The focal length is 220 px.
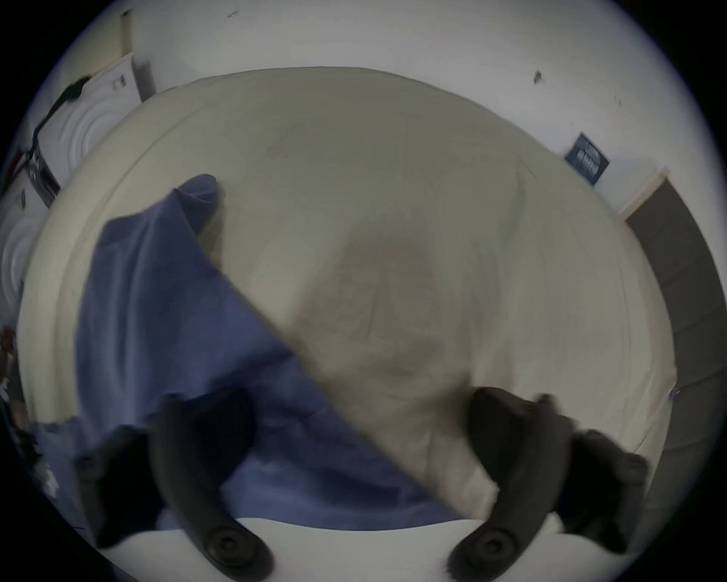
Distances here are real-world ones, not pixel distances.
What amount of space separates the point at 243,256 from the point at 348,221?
0.066 meters

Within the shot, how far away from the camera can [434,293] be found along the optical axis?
0.115 meters

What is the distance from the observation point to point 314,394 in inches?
3.53

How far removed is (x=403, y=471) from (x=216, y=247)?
0.160 m

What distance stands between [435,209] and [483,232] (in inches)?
1.57

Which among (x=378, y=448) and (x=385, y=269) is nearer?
(x=378, y=448)

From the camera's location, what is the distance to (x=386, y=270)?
117 millimetres

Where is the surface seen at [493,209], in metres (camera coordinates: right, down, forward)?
(0.110, -0.070, 0.153)

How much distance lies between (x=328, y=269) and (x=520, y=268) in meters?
0.137

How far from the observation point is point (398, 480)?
6.9 centimetres

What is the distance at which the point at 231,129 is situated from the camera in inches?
6.57

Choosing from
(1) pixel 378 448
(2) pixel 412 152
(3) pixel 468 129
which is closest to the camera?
(1) pixel 378 448

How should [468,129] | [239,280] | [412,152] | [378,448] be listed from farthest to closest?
[468,129], [412,152], [239,280], [378,448]

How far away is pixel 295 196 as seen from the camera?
130mm

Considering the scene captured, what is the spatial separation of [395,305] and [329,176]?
106 millimetres

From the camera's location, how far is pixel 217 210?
0.394 feet

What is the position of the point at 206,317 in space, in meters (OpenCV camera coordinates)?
(-0.080, 0.013, 0.090)

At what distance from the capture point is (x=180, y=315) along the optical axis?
75mm

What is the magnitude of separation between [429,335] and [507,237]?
0.358 ft

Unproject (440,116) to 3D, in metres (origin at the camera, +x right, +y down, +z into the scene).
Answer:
(0.112, -0.255, 0.233)

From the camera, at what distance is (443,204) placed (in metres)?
0.145

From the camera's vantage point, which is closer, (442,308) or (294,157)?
(442,308)

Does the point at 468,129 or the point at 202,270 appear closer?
the point at 202,270
